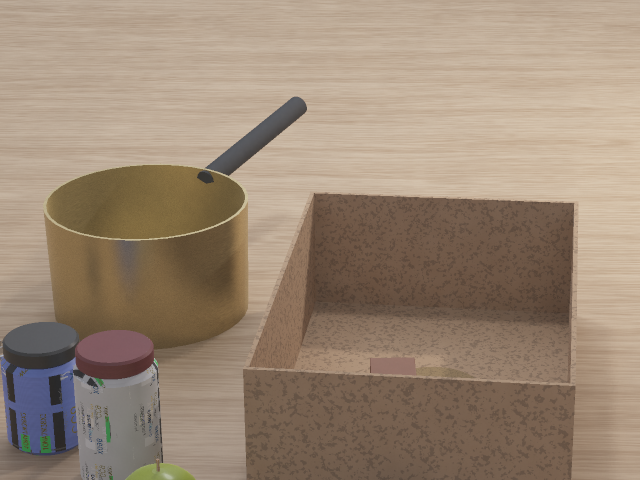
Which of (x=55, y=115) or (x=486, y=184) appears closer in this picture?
(x=486, y=184)

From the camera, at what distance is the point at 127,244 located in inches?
66.27

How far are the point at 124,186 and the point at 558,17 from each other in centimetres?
107.6

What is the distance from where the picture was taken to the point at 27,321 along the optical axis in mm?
1790

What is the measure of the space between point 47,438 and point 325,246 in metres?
0.385

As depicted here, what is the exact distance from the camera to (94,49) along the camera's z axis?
2.620 m

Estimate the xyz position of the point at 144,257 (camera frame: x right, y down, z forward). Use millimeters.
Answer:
(-164, 16, 1689)

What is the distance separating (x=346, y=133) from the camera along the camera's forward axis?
227.8cm

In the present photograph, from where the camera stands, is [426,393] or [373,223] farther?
[373,223]

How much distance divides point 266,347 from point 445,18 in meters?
1.318

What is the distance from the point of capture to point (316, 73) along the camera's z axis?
250.3 cm

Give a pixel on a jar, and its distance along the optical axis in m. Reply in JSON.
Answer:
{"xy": [117, 404], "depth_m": 1.448}

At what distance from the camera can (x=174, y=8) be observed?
281.2 cm

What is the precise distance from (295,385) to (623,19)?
4.758 ft

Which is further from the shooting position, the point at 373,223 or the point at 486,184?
the point at 486,184

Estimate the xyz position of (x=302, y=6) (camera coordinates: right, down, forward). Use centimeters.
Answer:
(-2.7, -36.2, 281.2)

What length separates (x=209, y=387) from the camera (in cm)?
165.7

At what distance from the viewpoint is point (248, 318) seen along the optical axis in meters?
1.790
